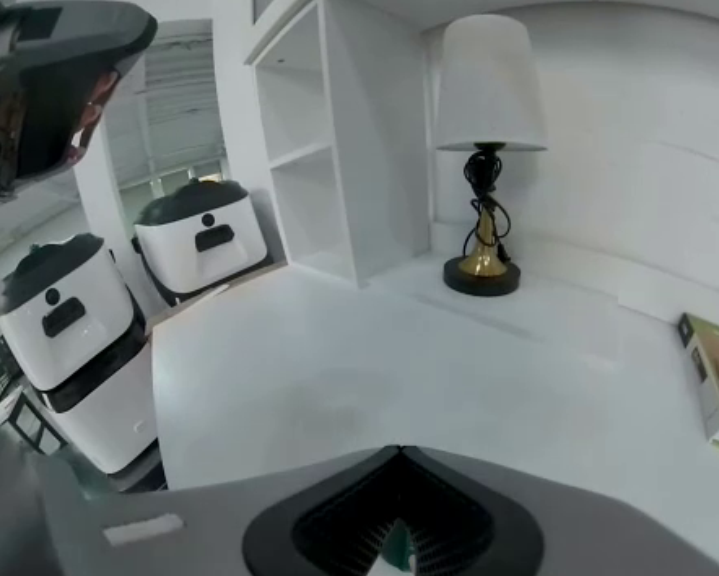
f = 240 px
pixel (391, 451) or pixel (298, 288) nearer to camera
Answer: Pixel (391, 451)
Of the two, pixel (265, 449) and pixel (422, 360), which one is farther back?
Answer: Pixel (422, 360)
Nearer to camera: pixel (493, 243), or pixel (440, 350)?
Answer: Pixel (440, 350)
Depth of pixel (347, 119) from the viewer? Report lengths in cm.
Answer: About 35.7 cm
